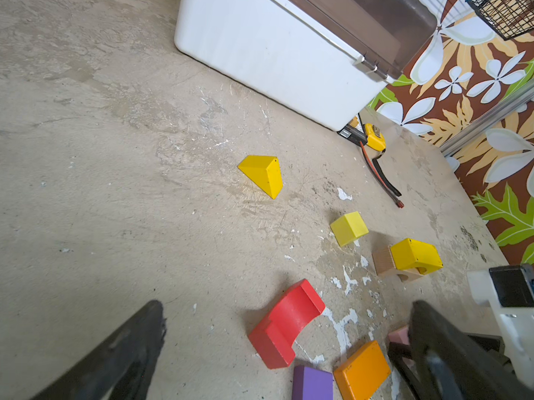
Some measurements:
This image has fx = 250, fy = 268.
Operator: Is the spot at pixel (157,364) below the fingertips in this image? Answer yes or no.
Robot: Yes.
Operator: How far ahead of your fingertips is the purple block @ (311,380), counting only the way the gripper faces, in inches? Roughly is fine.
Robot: 2
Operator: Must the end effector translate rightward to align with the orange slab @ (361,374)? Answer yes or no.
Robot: Yes.
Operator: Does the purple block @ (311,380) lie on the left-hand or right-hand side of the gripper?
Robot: right
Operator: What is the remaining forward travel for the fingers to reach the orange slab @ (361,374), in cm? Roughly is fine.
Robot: 6
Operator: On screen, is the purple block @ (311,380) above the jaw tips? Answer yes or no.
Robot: No.
